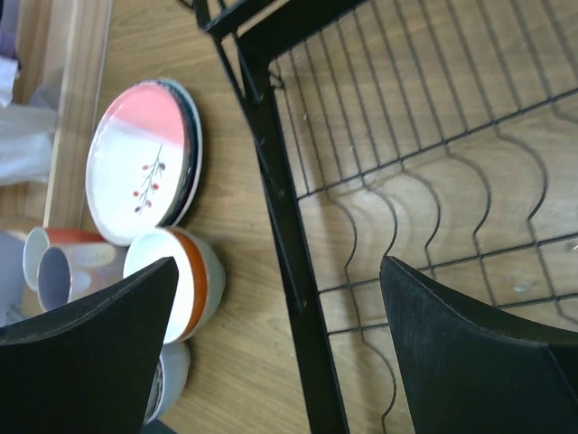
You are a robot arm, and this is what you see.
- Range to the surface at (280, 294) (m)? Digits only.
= 0.373
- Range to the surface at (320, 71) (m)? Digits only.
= 0.360
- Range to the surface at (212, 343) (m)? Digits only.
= 0.424
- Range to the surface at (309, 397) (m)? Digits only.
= 0.272
